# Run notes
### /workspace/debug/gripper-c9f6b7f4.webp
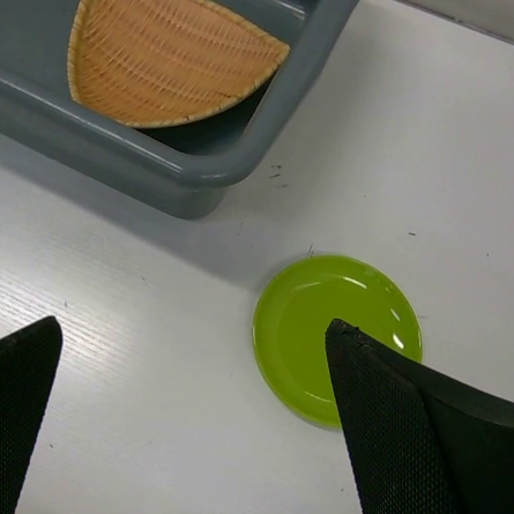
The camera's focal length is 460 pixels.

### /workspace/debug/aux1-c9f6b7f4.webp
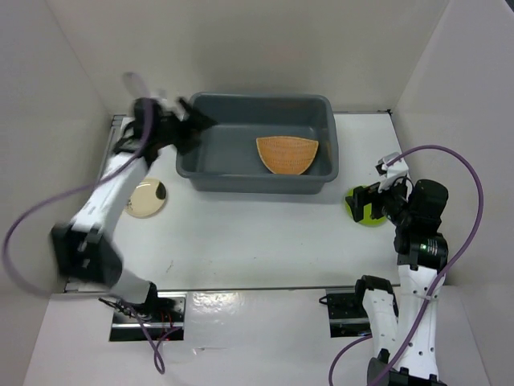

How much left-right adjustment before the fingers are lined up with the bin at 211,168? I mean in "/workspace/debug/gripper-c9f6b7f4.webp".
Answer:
0.6 cm to the right
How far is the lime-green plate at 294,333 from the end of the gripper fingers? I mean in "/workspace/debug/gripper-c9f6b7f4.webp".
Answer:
About 26.6 cm
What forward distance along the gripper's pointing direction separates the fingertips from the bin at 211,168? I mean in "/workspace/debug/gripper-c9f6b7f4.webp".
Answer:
About 15.5 cm
